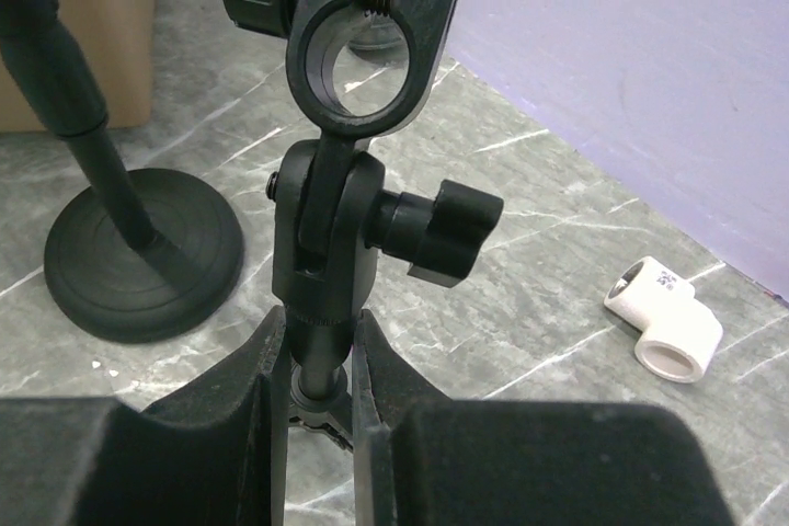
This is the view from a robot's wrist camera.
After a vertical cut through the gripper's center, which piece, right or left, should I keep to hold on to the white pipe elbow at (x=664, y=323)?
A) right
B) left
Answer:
A
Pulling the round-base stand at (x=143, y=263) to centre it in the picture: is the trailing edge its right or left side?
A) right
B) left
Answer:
B
